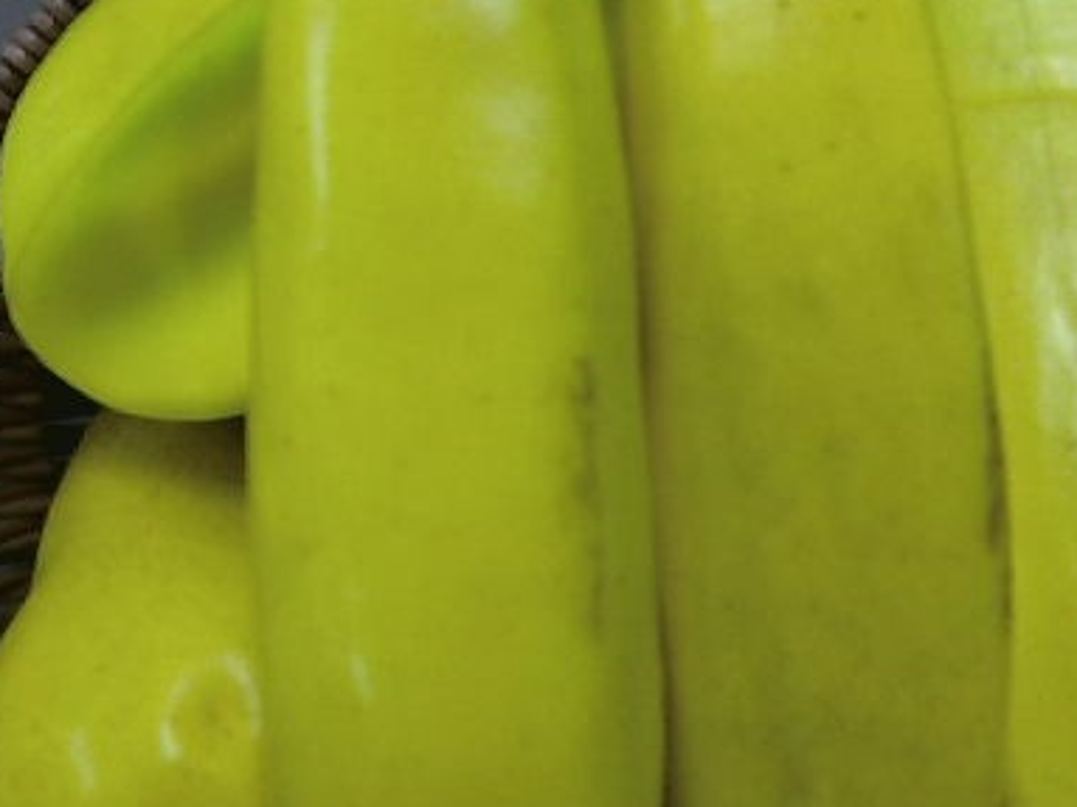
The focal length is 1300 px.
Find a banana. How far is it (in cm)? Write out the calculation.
Pixel: (445, 400)
Edge pixels: (251, 383), (633, 361)
Apparent span = sqrt((633 - 251)^2 + (383 - 361)^2) = 383 px
Actual span ≈ 3.8 cm
Distance = focal length * actual span / apparent span = 1300 * 3.8 / 383 = 12.9 cm
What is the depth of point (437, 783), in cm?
12.4
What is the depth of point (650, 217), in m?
0.132
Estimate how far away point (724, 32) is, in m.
0.129
